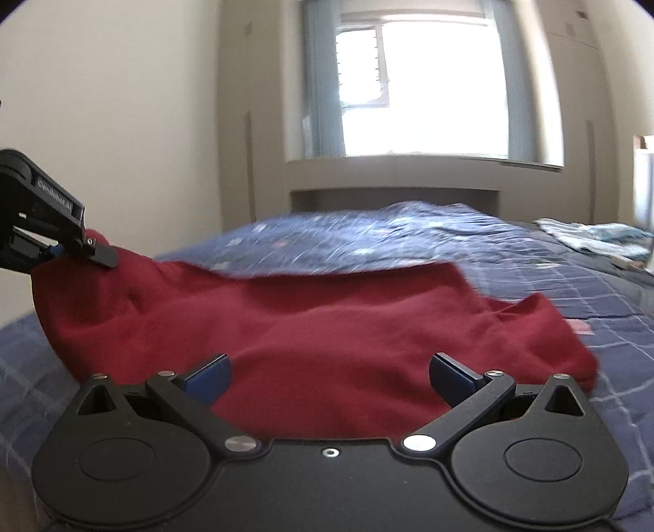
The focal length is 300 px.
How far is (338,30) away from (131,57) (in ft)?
5.657

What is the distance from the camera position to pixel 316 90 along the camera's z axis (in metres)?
2.128

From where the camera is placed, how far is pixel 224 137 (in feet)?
6.436

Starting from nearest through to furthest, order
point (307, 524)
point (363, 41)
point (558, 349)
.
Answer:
point (307, 524), point (558, 349), point (363, 41)

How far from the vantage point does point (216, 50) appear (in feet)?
5.657

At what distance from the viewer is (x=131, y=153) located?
126.1 centimetres

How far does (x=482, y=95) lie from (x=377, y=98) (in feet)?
2.953

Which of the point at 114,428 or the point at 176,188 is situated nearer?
the point at 114,428

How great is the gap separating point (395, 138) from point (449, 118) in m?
0.489

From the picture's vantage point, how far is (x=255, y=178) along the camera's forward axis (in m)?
2.006

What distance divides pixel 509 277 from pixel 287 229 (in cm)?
71.3

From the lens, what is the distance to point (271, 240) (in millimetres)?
798

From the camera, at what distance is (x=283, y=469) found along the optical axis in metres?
0.049

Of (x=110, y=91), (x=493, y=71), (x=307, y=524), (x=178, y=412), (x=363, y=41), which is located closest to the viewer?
(x=307, y=524)

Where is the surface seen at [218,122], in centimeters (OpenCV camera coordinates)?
(-83.5, -117.2, 193.7)

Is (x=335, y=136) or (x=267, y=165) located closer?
(x=267, y=165)

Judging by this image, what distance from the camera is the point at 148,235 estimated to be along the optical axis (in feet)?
4.795

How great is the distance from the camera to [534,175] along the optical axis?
5.101ft

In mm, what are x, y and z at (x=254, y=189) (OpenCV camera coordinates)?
(-532, -639, 2032)

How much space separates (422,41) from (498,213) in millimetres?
1680

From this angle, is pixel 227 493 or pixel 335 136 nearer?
pixel 227 493

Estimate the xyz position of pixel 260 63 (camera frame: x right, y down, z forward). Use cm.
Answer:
(-50.1, -155.0, 173.2)

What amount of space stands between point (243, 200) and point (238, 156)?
32.5 cm
